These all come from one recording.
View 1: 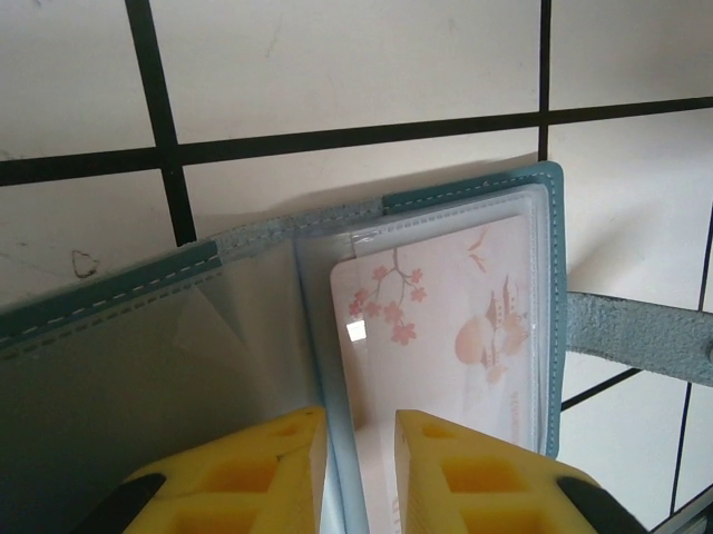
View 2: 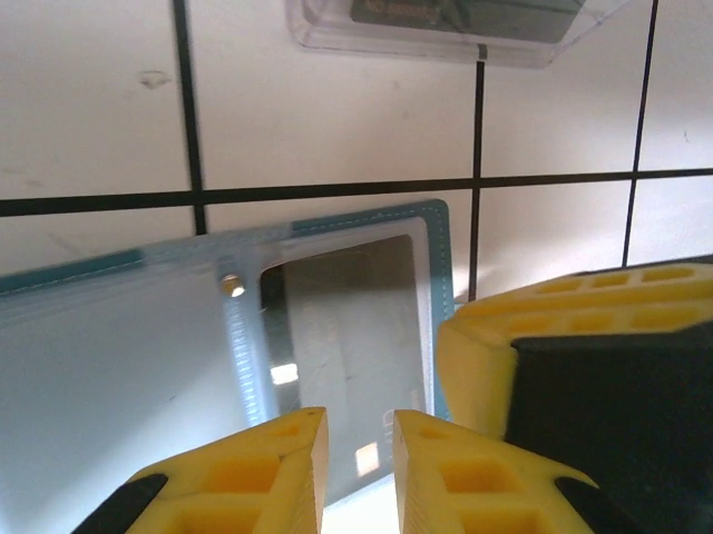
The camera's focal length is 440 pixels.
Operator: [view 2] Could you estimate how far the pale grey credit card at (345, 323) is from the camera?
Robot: I'd estimate 14.2 cm.
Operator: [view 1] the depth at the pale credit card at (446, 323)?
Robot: It's roughly 10.4 cm from the lens.
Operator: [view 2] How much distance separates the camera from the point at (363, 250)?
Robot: Depth: 14.5 cm.
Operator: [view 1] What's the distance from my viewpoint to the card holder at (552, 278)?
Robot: Roughly 12.5 cm from the viewpoint.
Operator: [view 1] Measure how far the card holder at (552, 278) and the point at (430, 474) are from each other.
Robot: Straight line: 8.0 cm.
